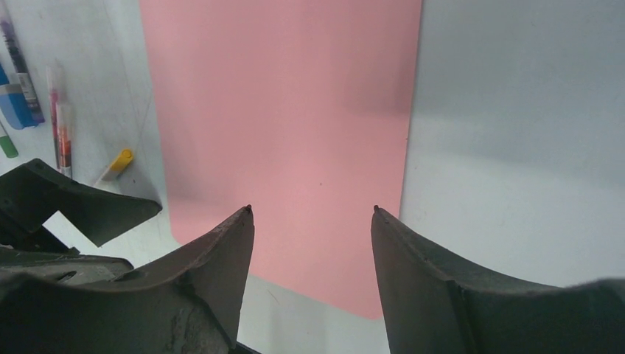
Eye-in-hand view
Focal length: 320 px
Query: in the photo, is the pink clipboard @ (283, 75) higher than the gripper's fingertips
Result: yes
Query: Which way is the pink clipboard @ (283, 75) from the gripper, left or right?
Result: left
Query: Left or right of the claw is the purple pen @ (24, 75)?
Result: left
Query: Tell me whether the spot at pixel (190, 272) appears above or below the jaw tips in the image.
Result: below
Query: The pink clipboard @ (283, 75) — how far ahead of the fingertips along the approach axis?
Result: roughly 10.0 centimetres
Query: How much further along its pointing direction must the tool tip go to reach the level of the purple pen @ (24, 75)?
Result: roughly 24.2 centimetres
